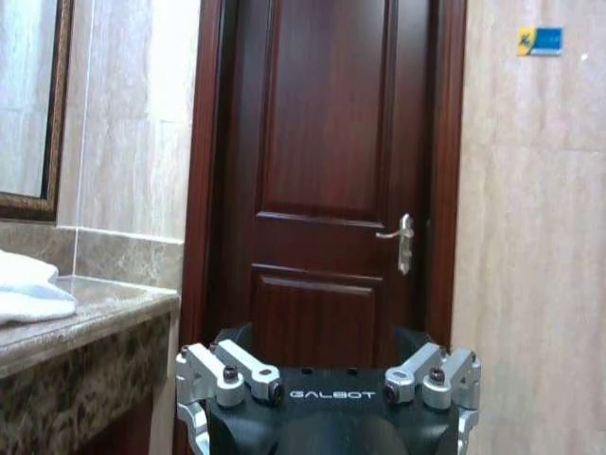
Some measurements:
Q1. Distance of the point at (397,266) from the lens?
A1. 100.0 centimetres

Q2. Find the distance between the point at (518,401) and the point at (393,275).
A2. 42.6 centimetres

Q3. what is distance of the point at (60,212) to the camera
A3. 92.9 centimetres

